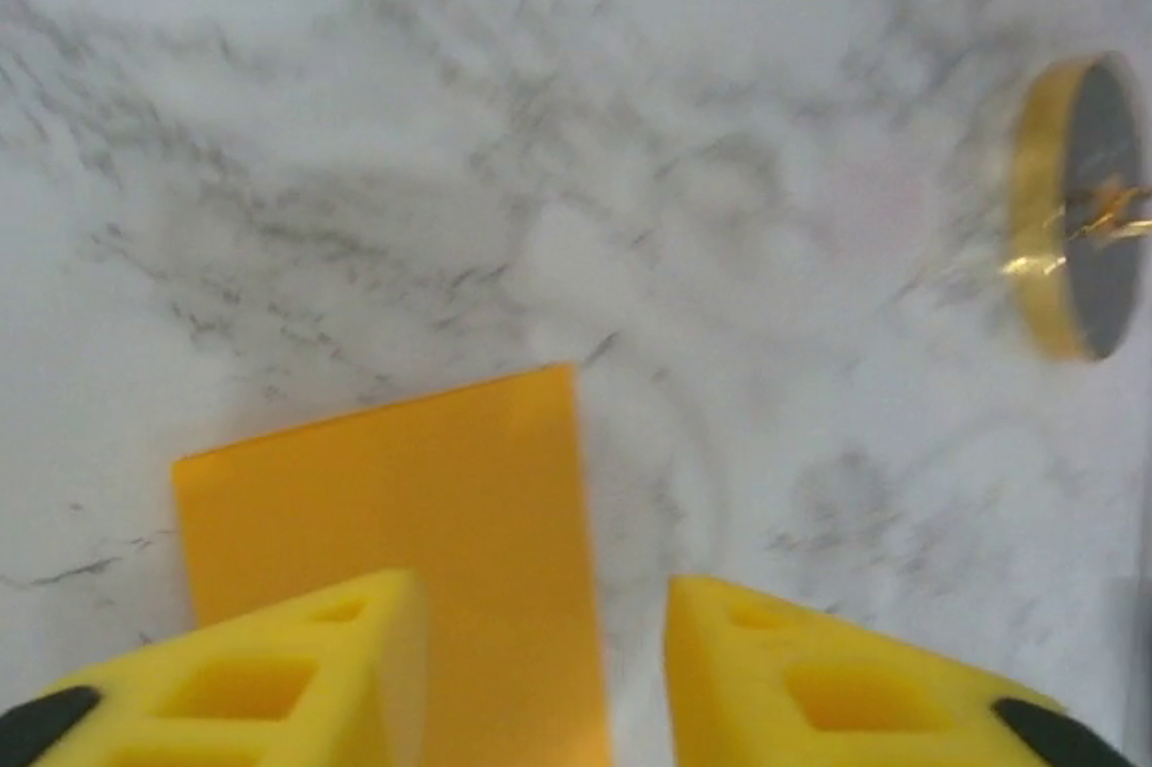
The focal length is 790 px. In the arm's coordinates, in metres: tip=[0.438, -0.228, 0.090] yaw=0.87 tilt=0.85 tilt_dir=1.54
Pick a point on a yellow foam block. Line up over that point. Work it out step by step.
Yellow foam block: pixel (454, 488)
Spot straight below the gripper: (288, 512)
Offset right in the picture ≈ 0.038 m
Offset up in the picture ≈ 0.000 m
Picture right, in the arm's axes = (cos(yaw), sin(yaw)) = (cos(0.87), sin(0.87)) = (0.645, 0.764)
Picture up, in the arm's axes = (-sin(yaw), cos(yaw)) = (-0.764, 0.645)
Move = offset right × picture right + offset up × picture up = 0.038 × (0.645, 0.764) + 0.000 × (-0.764, 0.645) = (0.025, 0.029) m
Goal = tip + move = (0.438, -0.228) + (0.025, 0.029) = (0.463, -0.199) m
Length of the move = √(0.025² + 0.029²) = 0.038 m
Lined up already (within 0.02 m)? 0.038 ≥ 0.02, so no
